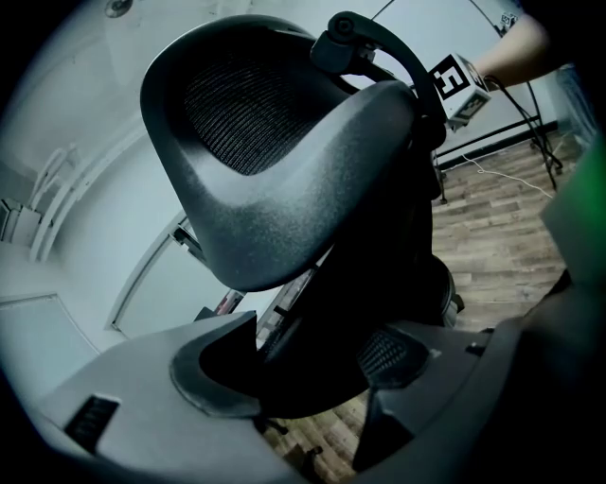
Distance of the spot at pixel <173, 273> from the lens? Report lengths in meters. Reply in plain English. -> From the viewpoint of this photo, the spot at pixel <173, 273> is 1.20 m away.
Distance of the spot at pixel <172, 261> from the lens? Report lengths in meters. Reply in plain English. -> From the viewpoint of this photo, the spot at pixel <172, 261> is 1.21 m away.
Distance of the spot at pixel <216, 282> from the lens? Report lengths in meters. Reply in plain English. -> From the viewpoint of this photo, the spot at pixel <216, 282> is 1.41 m away.
Distance of the spot at pixel <261, 307> from the lens? Report lengths in meters. Reply in plain English. -> From the viewpoint of this photo, the spot at pixel <261, 307> is 0.84 m away.
Distance of the spot at pixel <191, 321> from the lens? Report lengths in meters. Reply in plain English. -> From the viewpoint of this photo, the spot at pixel <191, 321> is 1.20 m away.
